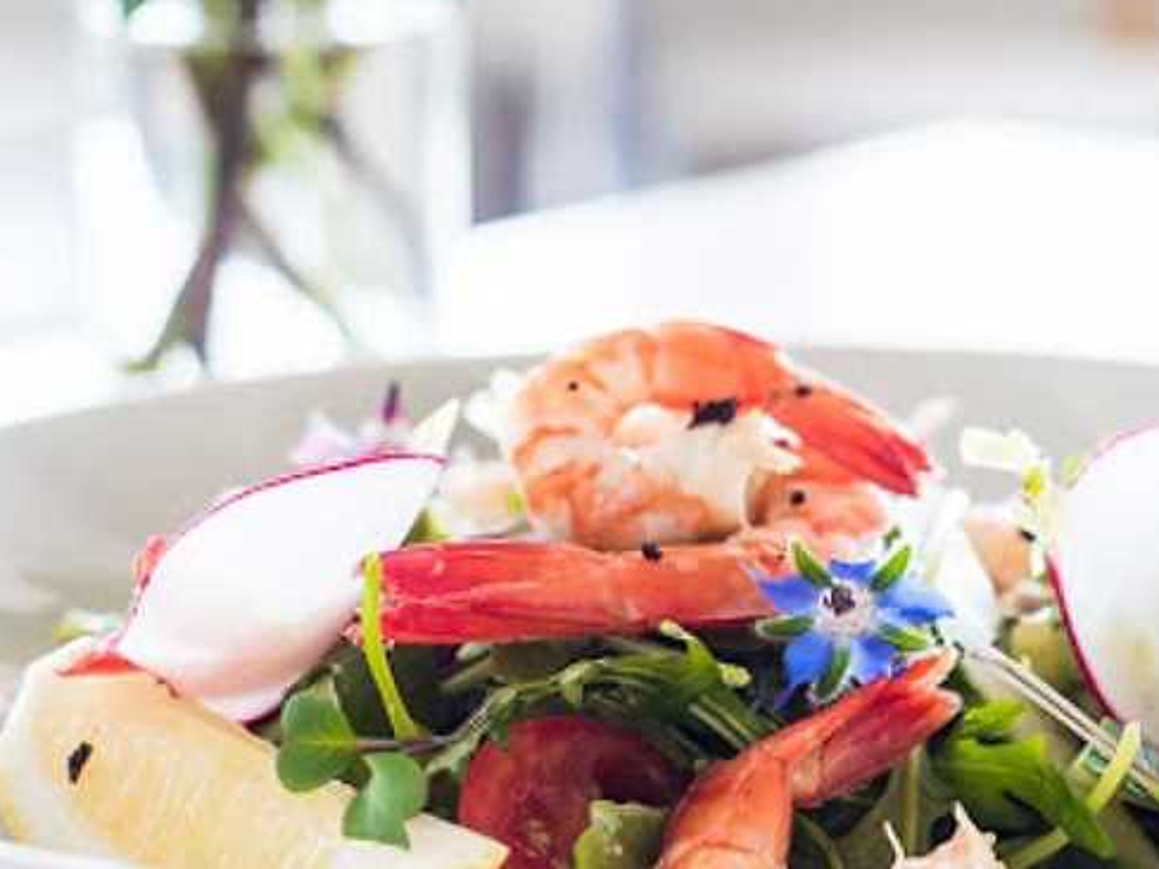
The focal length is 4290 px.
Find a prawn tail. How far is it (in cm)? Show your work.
Location: (561, 590)
Edge pixels: (385, 594), (756, 585)
Size in pixels = sqrt((756 - 385)^2 + (594 - 585)^2) = 371 px
Real size ≈ 5.4 cm
Depth = focal length * real size / size in pixels = 4290 * 5.4 / 371 = 62.4 cm
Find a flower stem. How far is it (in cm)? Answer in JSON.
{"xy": [224, 150], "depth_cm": 88.5}
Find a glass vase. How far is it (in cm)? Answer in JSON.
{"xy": [271, 172], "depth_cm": 89.7}
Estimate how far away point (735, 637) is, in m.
0.640
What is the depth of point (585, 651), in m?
0.635
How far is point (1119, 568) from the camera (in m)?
0.654
